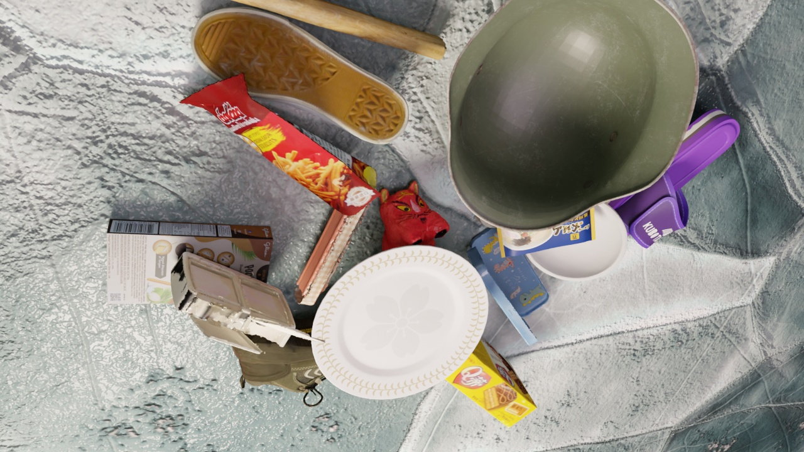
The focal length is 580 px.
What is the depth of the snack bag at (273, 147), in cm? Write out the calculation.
Opposite edges: (206, 86), (372, 200)
Physical size ~ 22.0 cm
Size in the image = sqrt((372 - 206)**2 + (200 - 86)**2) = 201 px
Depth = focal length * physical size / size in the image = 580 * 22.0 / 201 = 63.5 cm
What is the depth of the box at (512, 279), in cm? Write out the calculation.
Opposite edges: (469, 244), (536, 341)
Physical size ~ 18.1 cm
Size in the image = sqrt((536 - 469)**2 + (341 - 244)**2) = 118 px
Depth = focal length * physical size / size in the image = 580 * 18.1 / 118 = 89.0 cm
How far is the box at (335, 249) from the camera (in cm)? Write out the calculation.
Opposite edges: (367, 206), (297, 302)
Physical size ~ 15.6 cm
Size in the image = sqrt((367 - 297)**2 + (302 - 206)**2) = 119 px
Depth = focal length * physical size / size in the image = 580 * 15.6 / 119 = 76.0 cm
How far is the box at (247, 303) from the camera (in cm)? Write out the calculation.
Opposite edges: (171, 277), (323, 341)
Physical size ~ 18.6 cm
Size in the image = sqrt((323 - 171)**2 + (341 - 277)**2) = 165 px
Depth = focal length * physical size / size in the image = 580 * 18.6 / 165 = 65.4 cm
